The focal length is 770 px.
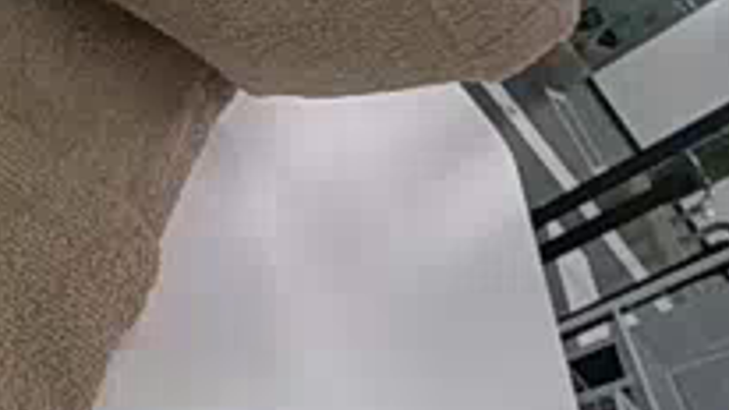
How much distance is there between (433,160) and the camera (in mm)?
611

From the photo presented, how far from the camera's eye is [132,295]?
22.2cm

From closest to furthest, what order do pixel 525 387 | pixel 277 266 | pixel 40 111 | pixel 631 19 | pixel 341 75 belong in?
pixel 40 111, pixel 341 75, pixel 277 266, pixel 525 387, pixel 631 19

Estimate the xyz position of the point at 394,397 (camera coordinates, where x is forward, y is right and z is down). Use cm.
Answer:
(36.1, 1.3, 8.9)

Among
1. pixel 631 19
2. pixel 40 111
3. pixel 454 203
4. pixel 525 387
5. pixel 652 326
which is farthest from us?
pixel 631 19

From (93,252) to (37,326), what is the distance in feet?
0.109

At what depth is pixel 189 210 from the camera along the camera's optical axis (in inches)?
11.78

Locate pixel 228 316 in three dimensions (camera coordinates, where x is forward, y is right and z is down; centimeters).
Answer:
(28.6, -5.2, 4.2)

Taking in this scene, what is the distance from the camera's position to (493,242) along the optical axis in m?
0.628

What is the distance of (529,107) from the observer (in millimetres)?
6775

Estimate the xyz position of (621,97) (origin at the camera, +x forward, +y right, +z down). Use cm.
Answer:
(1059.3, 326.7, -140.6)

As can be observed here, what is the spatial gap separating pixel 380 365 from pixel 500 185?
0.413m

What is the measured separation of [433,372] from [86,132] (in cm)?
23.9

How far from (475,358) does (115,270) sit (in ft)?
0.968

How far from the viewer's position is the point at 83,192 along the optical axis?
22.3cm

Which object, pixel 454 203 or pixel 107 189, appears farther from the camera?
pixel 454 203

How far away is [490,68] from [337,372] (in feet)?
0.469

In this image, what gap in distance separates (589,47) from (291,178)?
10.918 m

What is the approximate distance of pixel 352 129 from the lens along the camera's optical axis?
0.501 meters

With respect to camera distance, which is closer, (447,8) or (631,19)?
(447,8)

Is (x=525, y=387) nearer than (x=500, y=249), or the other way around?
(x=525, y=387)

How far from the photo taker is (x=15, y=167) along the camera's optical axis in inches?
8.16

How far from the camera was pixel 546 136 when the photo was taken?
6665 mm
